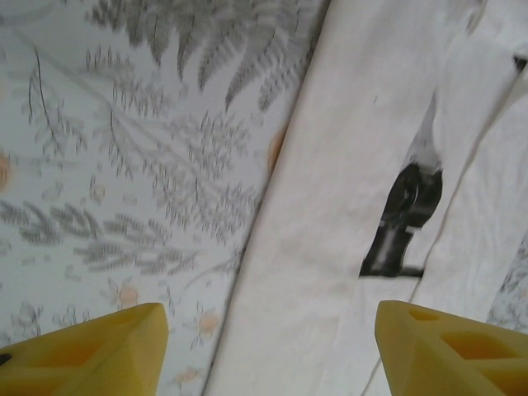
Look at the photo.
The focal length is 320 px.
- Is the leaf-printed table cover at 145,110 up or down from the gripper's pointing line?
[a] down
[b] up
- [b] up
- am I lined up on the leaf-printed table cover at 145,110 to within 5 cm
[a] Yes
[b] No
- [b] No
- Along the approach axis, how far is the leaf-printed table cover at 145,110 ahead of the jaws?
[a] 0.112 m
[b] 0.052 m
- [a] 0.112 m
